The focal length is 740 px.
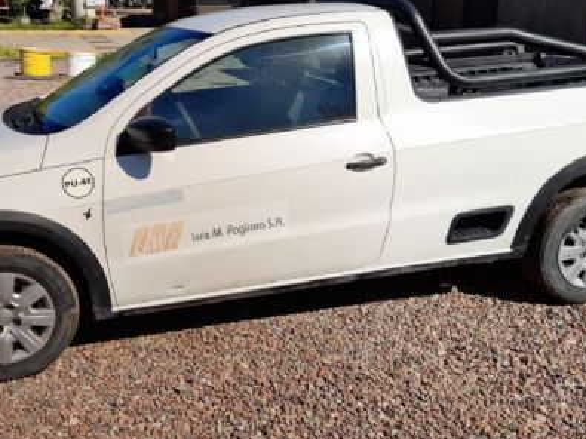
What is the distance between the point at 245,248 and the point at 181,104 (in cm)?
76

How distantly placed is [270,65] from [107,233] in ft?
3.77

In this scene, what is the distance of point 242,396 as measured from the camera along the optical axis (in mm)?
3387

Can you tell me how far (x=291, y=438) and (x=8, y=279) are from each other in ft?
4.75

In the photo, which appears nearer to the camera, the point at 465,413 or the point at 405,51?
the point at 465,413

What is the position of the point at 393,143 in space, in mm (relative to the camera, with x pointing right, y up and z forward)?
(500, 380, 3677)

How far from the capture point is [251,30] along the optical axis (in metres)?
3.63

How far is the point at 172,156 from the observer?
11.1ft

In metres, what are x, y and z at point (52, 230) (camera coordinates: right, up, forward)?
(-1.08, -0.05, 3.29)

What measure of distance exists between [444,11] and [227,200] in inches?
718

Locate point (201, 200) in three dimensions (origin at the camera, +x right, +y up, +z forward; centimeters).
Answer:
(-43, 9, 343)

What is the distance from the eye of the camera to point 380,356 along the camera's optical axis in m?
3.72

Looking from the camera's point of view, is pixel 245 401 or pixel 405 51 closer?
pixel 245 401

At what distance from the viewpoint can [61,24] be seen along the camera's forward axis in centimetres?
3094

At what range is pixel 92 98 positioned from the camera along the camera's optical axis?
3678 millimetres

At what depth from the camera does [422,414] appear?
3.25 m

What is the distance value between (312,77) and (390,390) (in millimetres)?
1548

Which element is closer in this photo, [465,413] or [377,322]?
[465,413]

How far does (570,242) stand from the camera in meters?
4.15

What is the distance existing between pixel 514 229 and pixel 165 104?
6.50 ft

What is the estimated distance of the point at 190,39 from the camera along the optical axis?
3728 mm
